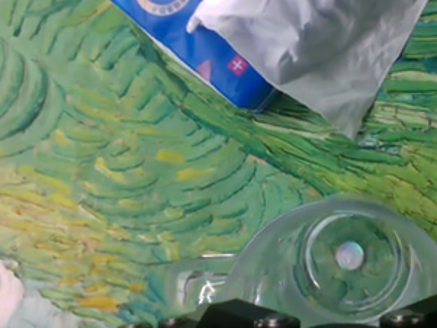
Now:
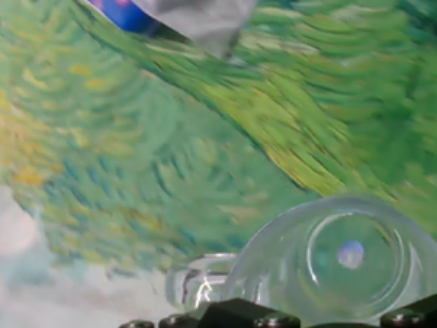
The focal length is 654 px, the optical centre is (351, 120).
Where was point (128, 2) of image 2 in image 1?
[247, 68]
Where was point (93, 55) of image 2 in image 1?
[186, 137]
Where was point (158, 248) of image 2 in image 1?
out of view
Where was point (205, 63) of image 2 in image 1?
[329, 144]
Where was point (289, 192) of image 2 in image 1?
out of view
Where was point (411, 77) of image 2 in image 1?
out of view
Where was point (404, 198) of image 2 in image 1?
out of view
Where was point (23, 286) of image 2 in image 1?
out of view
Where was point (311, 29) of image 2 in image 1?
out of view
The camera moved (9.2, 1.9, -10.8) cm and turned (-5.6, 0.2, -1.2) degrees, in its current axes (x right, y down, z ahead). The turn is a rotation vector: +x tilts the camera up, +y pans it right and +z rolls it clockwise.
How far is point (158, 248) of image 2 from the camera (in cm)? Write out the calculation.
Match in image 1: out of view, so can't triangulate
Estimated depth ≈ 48.7 cm
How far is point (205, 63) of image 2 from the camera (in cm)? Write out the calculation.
Match in image 1: (329, 144)
Lens distortion: small
Without the rotation = (329, 144) rotated by (5.6, -0.2, 1.2) degrees = (327, 80)
Disparity in x = 327 − 205 = 122 px
Pixels from centre = 327 − 351 = -24 px
Depth = (focal length × move right − pixels from centre × move ahead) ÷ disparity = (654 × 9.2 − (-24) × (-10.8)) ÷ 122 = (6016.8 − 259.2) ÷ 122 = 5757.6 ÷ 122 = 47.2 cm
